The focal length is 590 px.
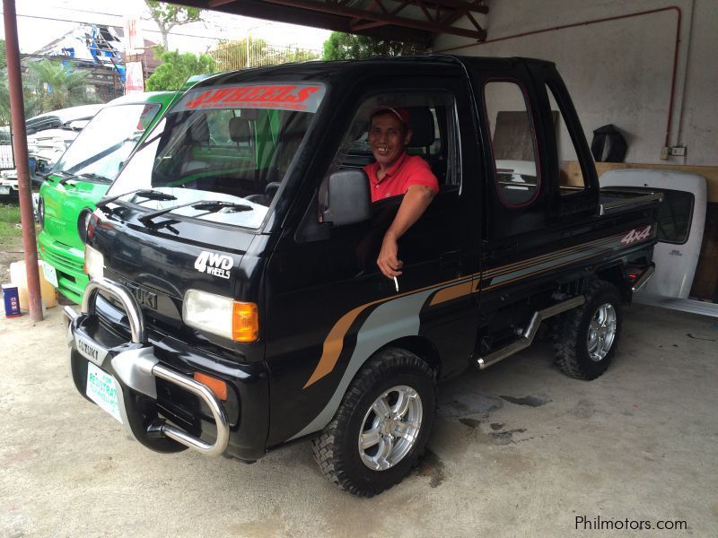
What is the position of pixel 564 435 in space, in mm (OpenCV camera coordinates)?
(1303, 1053, 3750)

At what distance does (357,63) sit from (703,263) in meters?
5.87

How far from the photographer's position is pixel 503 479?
327 centimetres

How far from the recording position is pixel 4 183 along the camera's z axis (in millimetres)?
11008

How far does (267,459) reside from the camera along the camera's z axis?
3414mm

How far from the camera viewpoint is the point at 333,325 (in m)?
2.60

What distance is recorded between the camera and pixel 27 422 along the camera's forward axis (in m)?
3.74

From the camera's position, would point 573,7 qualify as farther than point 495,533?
Yes

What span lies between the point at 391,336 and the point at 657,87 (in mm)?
7808

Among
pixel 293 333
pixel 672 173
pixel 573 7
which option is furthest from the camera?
pixel 573 7

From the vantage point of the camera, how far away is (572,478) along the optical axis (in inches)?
130

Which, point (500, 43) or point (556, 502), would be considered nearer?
point (556, 502)

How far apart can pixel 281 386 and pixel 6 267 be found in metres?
6.20

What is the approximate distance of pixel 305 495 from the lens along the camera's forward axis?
122 inches

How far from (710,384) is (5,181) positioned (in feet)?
37.9

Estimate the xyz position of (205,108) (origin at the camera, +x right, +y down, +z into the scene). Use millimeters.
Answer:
(-826, -865, 3201)

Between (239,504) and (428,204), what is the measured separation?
179 cm

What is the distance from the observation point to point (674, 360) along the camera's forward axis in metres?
5.04

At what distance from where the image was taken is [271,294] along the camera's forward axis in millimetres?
2354

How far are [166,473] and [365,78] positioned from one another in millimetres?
2339

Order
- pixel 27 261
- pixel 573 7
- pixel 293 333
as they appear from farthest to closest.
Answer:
pixel 573 7
pixel 27 261
pixel 293 333

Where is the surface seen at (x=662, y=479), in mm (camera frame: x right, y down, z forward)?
(1697, 1176, 3311)

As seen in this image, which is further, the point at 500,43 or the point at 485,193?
the point at 500,43
